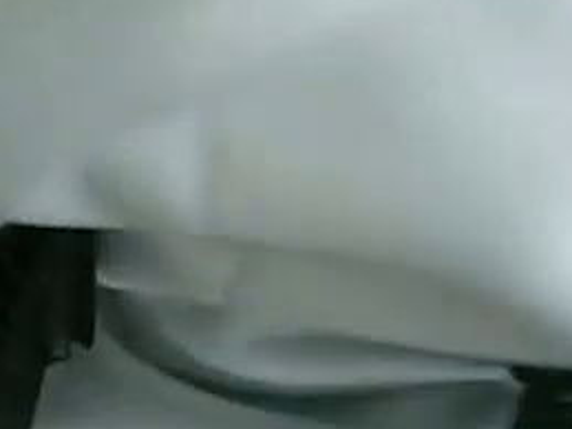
Input: Is the point at (173, 323) in excess of 9 centimetres from the lens? Yes or no?
Output: Yes
Input: How far into the scene is the point at (409, 423), counting from the camera? I need it in centimeters. Say it as you would aloud.
Output: Sixteen centimetres
Input: Are the camera and the point at (184, 202) separated by more than 33 centimetres? Yes or no?
Output: No
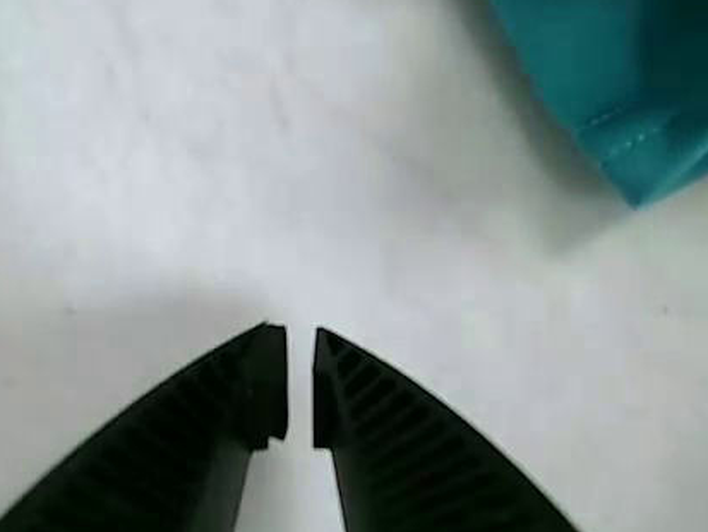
Input: Is the point at (83, 333) in excess of 32 centimetres from the lens? Yes or no?
Output: No
Input: How far into the scene is the point at (510, 489), counting from the camera? I need it in centimeters. Say it as you would aloud.
Output: Nine centimetres
Input: Are the camera and the point at (24, 376) separated by more than 8 centimetres? Yes or no?
Output: Yes
